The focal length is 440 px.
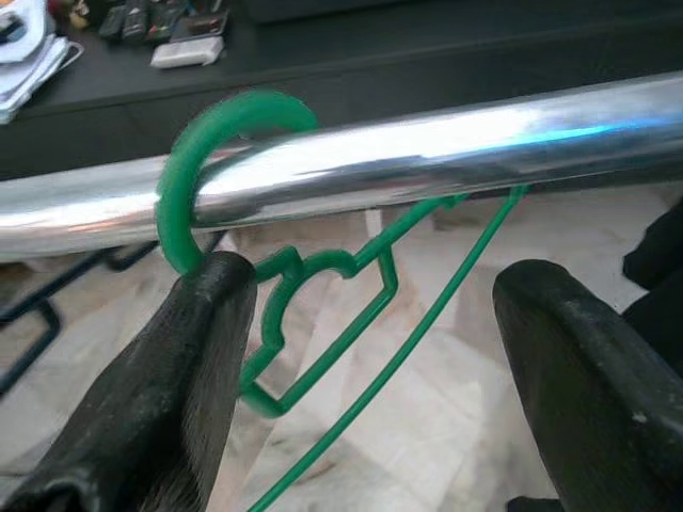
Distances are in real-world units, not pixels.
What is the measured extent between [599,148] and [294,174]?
0.07 meters

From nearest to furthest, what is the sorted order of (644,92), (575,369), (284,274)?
(575,369)
(644,92)
(284,274)

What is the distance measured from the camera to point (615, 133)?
3.51 inches

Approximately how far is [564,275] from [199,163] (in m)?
0.08

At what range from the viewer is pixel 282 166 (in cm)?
10.0

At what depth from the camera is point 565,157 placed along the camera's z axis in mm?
92

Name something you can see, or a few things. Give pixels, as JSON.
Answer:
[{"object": "green hanger", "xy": [320, 309]}]

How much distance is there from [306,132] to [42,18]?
3.358ft

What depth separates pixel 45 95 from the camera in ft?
2.53

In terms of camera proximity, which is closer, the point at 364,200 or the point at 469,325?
the point at 364,200

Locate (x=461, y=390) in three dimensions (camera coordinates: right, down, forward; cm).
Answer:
(23.8, 28.4, 90.4)

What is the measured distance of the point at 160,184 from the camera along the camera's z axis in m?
0.10

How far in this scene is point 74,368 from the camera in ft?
3.54

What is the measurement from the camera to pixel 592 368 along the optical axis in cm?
6.4

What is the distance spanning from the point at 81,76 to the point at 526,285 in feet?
3.05

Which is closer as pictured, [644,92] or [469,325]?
[644,92]

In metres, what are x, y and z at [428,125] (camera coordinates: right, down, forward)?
(0.018, -0.029, 0.098)

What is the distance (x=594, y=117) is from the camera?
0.09 meters
